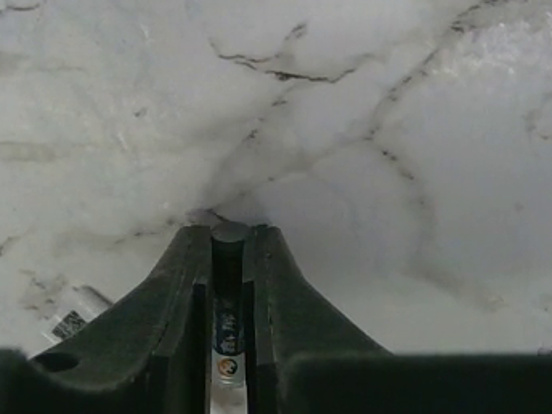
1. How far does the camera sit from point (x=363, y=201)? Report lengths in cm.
14.7cm
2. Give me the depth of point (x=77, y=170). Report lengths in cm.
14.8cm
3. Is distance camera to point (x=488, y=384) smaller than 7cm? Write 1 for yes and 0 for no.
1
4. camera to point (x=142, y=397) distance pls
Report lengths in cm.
4.2cm
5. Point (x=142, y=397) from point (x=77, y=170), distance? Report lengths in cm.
11.5cm
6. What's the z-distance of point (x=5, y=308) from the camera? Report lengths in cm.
16.9cm
